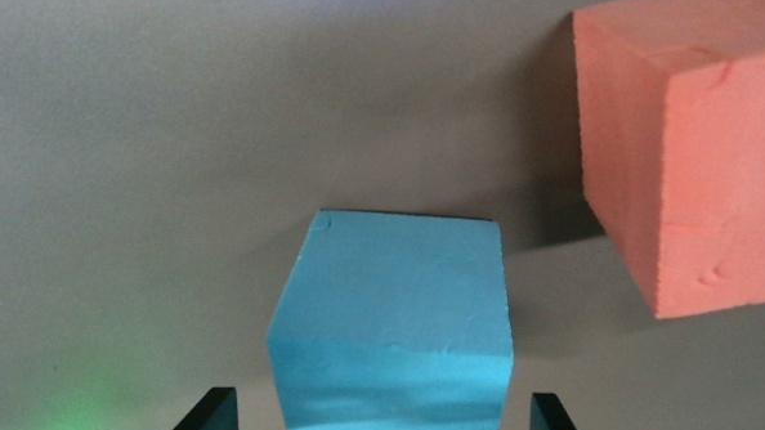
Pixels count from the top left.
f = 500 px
**If this photo were printed mirror-reversed across a two-page spread, which page would the orange block at (x=702, y=74) be on, left or right?
Options: right | left**
left

**Which direction should the orange block at (x=702, y=74) be pushed, toward the camera or away from the camera, so it ends up the same distance from the lens as the blue block at (x=390, y=337)?
Options: toward the camera | away from the camera**
away from the camera

**Someone named the side of the orange block at (x=702, y=74) that the blue block at (x=390, y=337) is on and got it wrong. Which side did they name, left or right?
Options: left | right**
right

**Making a collage where they overlap and the real depth order is kept, which of the orange block at (x=702, y=74) or the blue block at (x=390, y=337) goes in front?
Options: the blue block | the orange block**
the orange block

